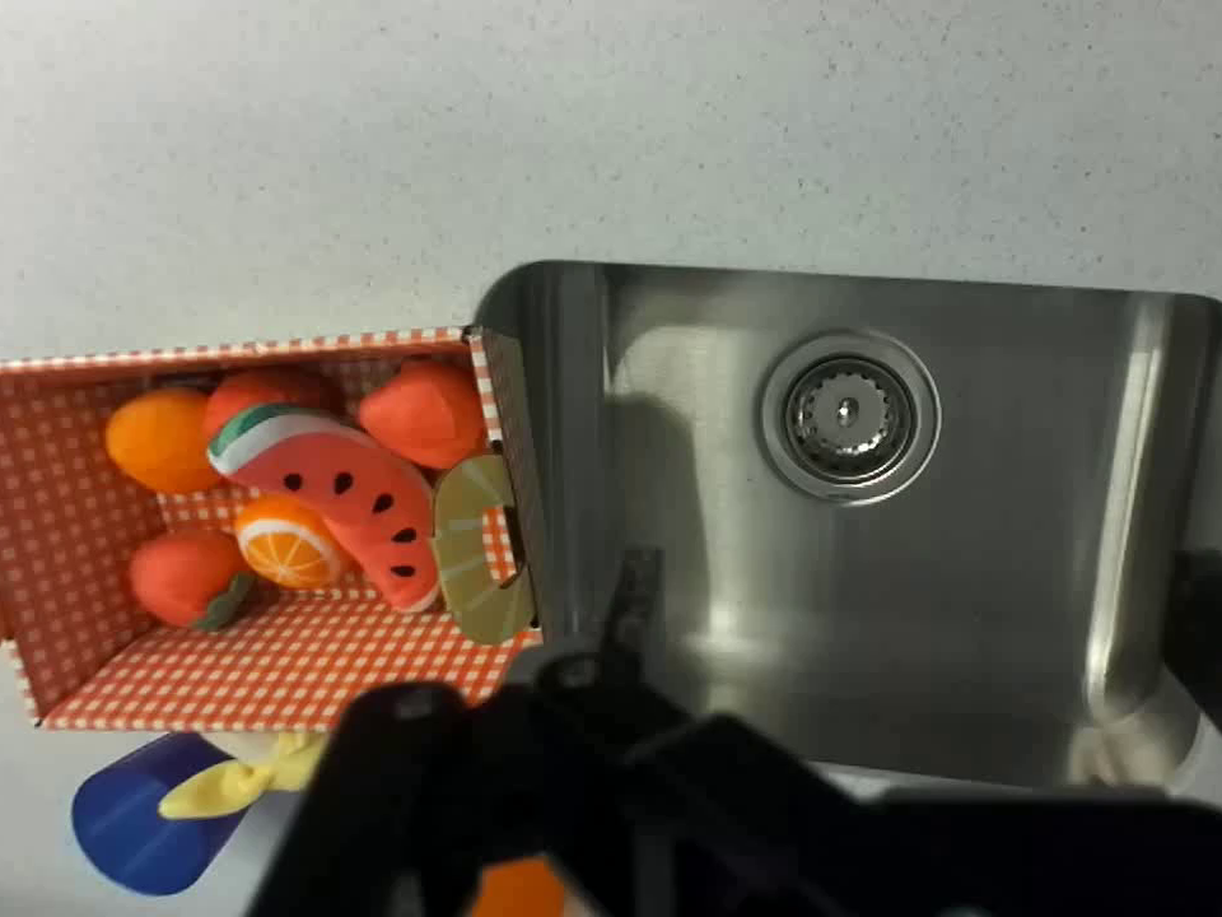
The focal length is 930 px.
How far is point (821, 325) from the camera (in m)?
0.602
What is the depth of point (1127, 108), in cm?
40.1
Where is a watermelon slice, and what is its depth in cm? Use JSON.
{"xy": [283, 450], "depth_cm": 40.5}
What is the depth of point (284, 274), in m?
0.479
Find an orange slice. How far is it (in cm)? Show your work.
Pixel: (294, 552)
Opposite edges: (238, 515), (340, 574)
Size in pixels = √((340 - 238)² + (574 - 515)²) = 118 px
Actual size ≈ 5.7 cm
Depth = focal length · actual size / size in pixels = 930 · 5.7 / 118 = 44.9 cm
